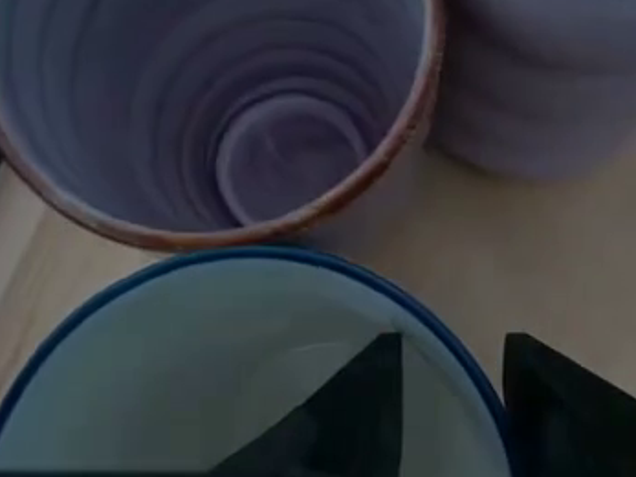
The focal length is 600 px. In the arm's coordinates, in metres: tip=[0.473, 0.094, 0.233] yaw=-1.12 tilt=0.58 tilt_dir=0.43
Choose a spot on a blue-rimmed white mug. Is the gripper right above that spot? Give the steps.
Blue-rimmed white mug: pixel (167, 384)
Spot straight below the gripper: (463, 366)
Gap right in the image: about -0.057 m
Gap up in the image: about -0.003 m
Image right, in the arm's axes = (cos(yaw), sin(yaw)) = (cos(-1.12), sin(-1.12)) = (0.436, -0.900)
Image up, in the arm's axes = (-sin(yaw), cos(yaw)) = (0.900, 0.436)
Move = gap right * image right + gap up * image up = -0.057 * (0.436, -0.900) + (-0.003) * (0.900, 0.436) = (-0.028, 0.050) m
New position = tip + move = (0.473, 0.094) + (-0.028, 0.050) = (0.445, 0.144) m
Length of the move = sqrt((-0.028)^2 + 0.050^2) = 0.057 m
Lined up (within 0.02 m)? 0.057 >= 0.02, so no
